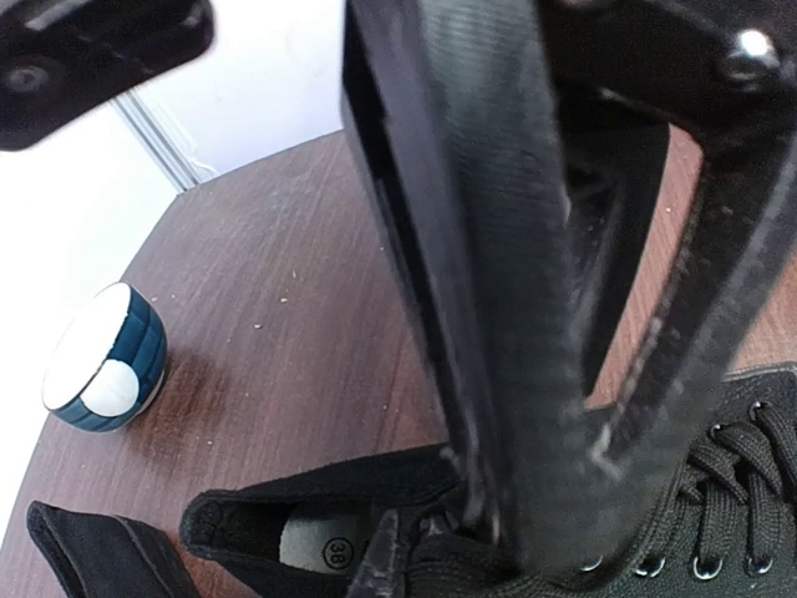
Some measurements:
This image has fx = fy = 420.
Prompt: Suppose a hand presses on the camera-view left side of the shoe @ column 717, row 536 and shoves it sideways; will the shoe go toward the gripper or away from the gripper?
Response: away from the gripper

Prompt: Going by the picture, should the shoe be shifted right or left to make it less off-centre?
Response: left

